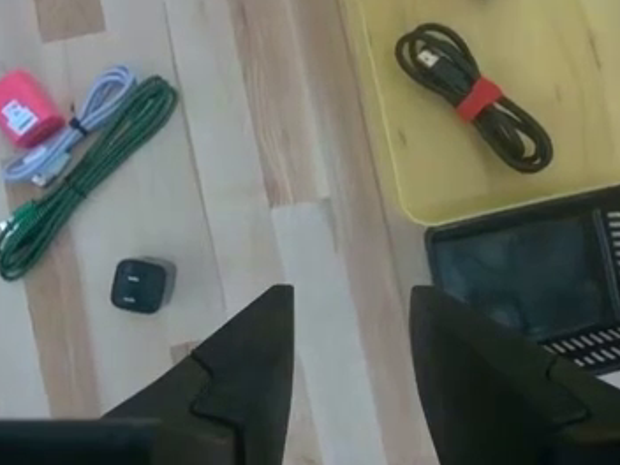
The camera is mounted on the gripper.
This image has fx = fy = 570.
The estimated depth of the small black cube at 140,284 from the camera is 35 centimetres.
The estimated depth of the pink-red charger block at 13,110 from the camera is 36 centimetres.
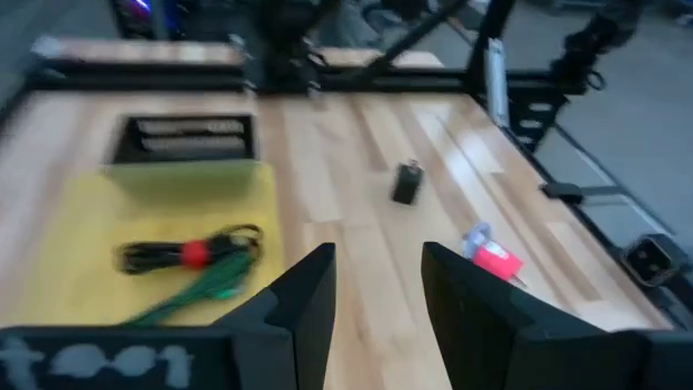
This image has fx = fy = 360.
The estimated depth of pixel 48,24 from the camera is 261 centimetres.
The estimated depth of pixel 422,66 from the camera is 73 centimetres.
